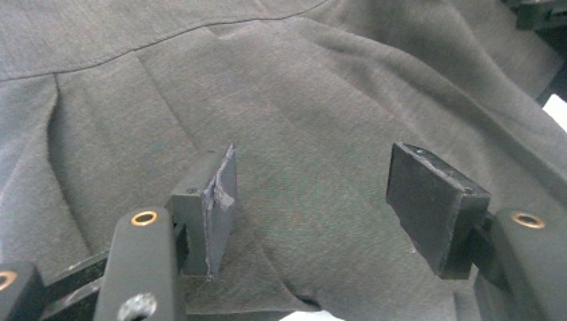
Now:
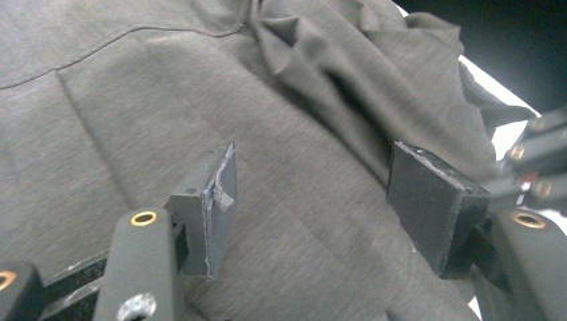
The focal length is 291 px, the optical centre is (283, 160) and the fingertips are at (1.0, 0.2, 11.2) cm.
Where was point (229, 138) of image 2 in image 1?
[297, 124]
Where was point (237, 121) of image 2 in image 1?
[304, 108]
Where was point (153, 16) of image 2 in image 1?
[221, 10]
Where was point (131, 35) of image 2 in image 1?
[205, 28]
